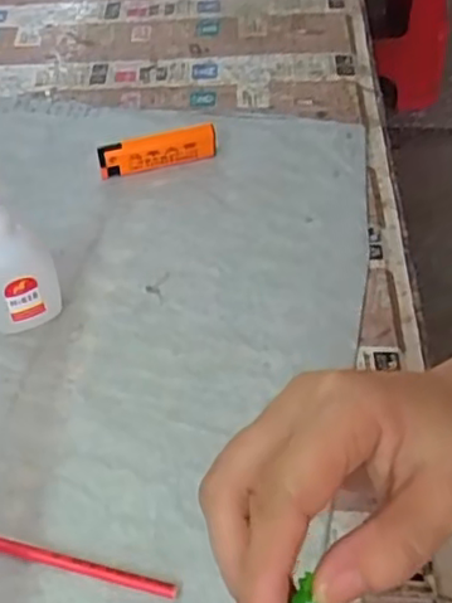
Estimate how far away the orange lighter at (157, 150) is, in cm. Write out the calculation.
Opposite edges: (98, 163), (216, 138)
Physical size ≈ 8.2 cm
Size in pixels = √((216 − 98)² + (163 − 138)²) = 121 px
Focal length ≈ 730 px
Distance from the camera = focal length × physical size / size in pixels = 730 × 8.2 / 121 = 49.5 cm
